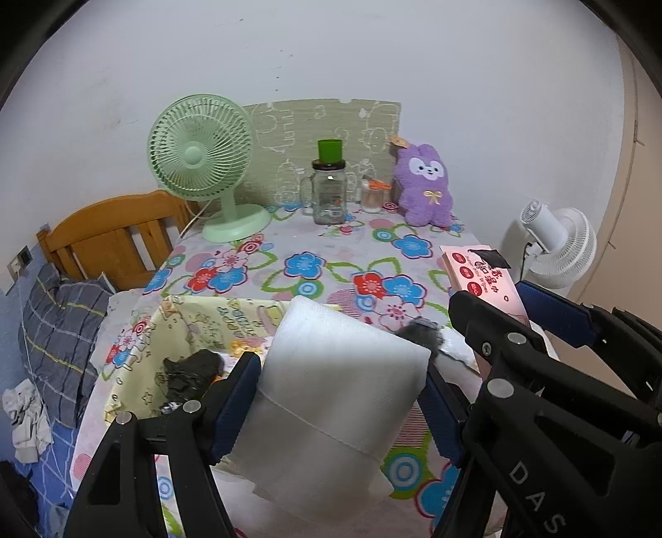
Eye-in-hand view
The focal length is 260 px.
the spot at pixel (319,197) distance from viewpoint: 0.516 m.
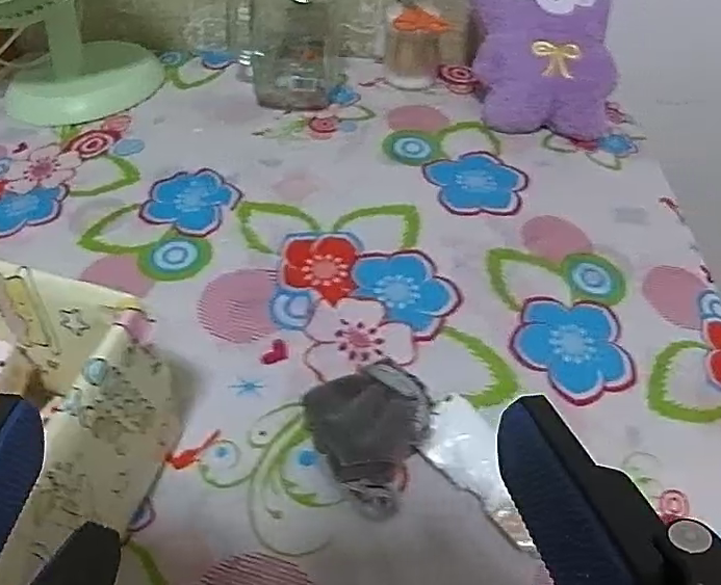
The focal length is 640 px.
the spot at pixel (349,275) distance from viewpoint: 0.409 m.
